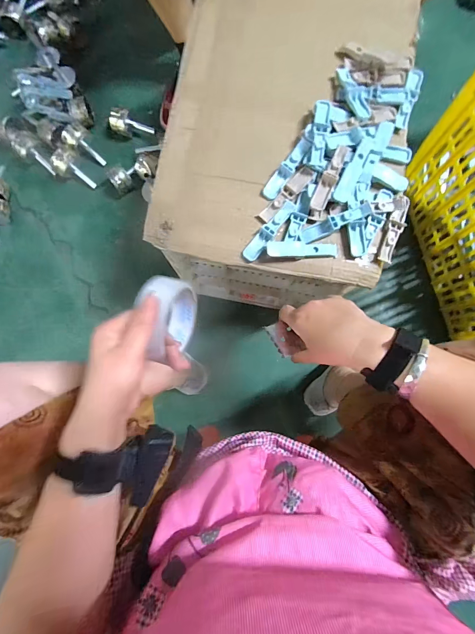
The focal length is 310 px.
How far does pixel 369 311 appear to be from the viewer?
74.8cm

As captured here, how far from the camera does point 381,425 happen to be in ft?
1.181

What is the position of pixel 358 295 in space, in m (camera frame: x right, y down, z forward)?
(0.298, -0.053, 0.759)

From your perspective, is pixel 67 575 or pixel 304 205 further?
pixel 304 205

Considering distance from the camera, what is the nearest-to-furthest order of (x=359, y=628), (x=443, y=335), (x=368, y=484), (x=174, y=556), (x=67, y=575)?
(x=359, y=628)
(x=67, y=575)
(x=174, y=556)
(x=368, y=484)
(x=443, y=335)

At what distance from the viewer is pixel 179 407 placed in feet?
2.299

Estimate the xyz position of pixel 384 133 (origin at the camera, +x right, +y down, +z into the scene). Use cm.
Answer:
(20.8, -26.0, 43.5)

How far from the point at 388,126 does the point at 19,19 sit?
1004 millimetres

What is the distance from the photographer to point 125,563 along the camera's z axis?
32.2 centimetres

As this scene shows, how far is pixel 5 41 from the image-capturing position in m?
0.840

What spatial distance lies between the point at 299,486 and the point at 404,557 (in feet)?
0.386

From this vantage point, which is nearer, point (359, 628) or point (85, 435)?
point (359, 628)

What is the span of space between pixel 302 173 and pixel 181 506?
1.477 feet

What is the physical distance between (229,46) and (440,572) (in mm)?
767

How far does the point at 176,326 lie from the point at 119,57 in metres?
0.894

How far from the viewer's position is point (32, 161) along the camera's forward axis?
2.495 feet

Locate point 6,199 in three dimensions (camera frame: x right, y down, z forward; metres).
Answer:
(-0.555, -0.283, 0.741)

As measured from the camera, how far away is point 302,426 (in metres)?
0.708

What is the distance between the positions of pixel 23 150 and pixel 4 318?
409mm

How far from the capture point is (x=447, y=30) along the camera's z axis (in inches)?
33.24

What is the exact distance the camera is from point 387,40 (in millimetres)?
495

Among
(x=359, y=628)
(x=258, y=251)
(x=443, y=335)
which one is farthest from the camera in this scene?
(x=443, y=335)

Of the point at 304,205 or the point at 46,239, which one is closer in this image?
the point at 304,205
